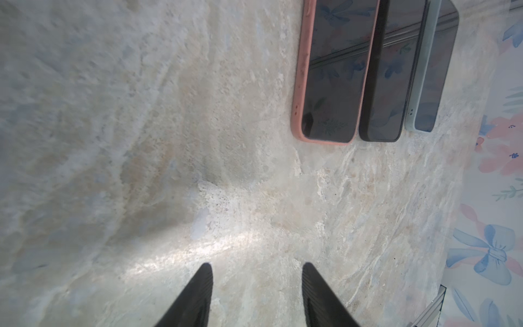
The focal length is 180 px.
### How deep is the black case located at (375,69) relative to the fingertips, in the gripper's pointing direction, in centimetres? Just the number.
13.7

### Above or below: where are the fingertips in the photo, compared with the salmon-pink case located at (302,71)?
below

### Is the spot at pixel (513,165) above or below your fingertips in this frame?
above

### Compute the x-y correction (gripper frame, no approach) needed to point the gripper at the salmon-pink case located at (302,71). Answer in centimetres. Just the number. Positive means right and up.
[3.6, 8.7]

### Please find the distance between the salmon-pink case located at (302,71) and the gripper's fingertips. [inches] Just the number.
5.0

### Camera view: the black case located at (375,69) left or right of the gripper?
right

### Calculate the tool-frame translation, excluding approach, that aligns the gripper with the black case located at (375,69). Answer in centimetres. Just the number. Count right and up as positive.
[11.9, 8.8]

